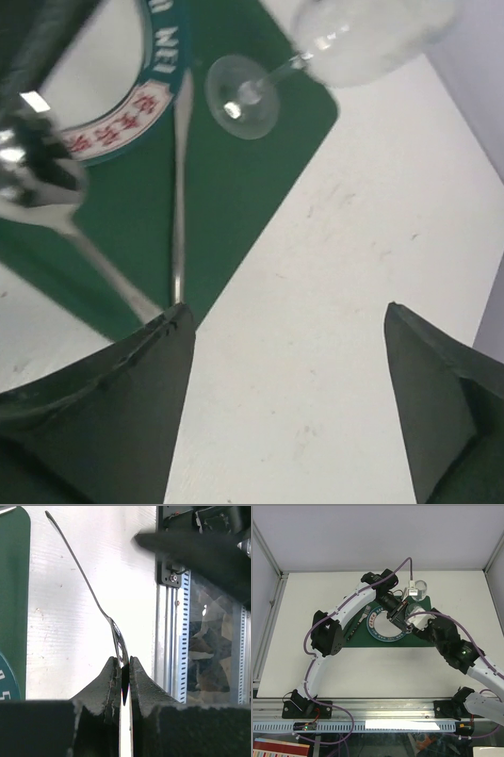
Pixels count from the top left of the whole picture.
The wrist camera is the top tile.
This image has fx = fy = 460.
what is distance of the shiny silver metal spoon near column 38, row 184 to the camera
In cm, please. 14.3 centimetres
At what distance from the camera does the long silver knife near column 180, row 179 appear in cm? 34.2 centimetres
What is the Euclidean distance between the stem near column 363, row 36 and the long silver knife near column 180, row 179 in cm? 16.0 centimetres
